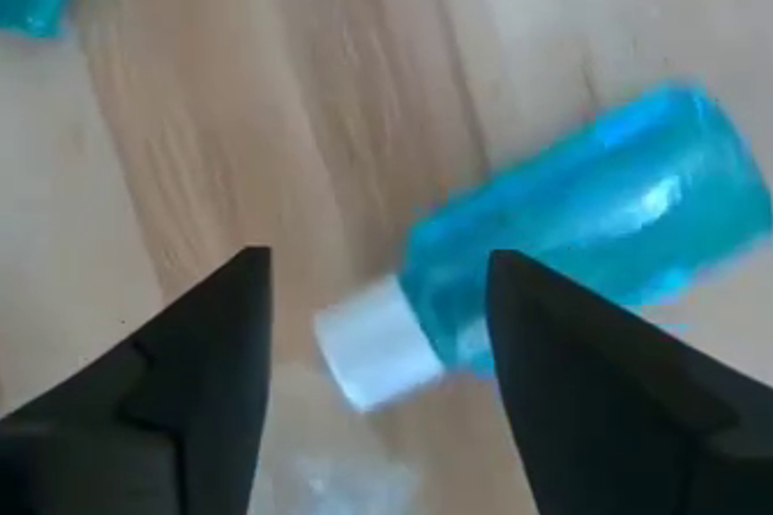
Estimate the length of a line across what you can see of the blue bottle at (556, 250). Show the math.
True span ≈ 9.2 cm
Edge pixels: (336, 375), (744, 145)
Span in the image = √((744 - 336)² + (375 - 145)²) = 468 px
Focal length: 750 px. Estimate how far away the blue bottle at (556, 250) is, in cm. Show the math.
Depth = focal length · true span / span in the image = 750 · 9.2 / 468 = 14.7 cm
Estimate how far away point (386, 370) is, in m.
0.15
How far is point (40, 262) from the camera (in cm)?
17.1
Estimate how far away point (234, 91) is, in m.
0.17
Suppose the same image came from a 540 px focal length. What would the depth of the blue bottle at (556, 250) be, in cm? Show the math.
Depth = focal length · true span / span in the image = 540 · 9.2 / 468 = 10.6 cm
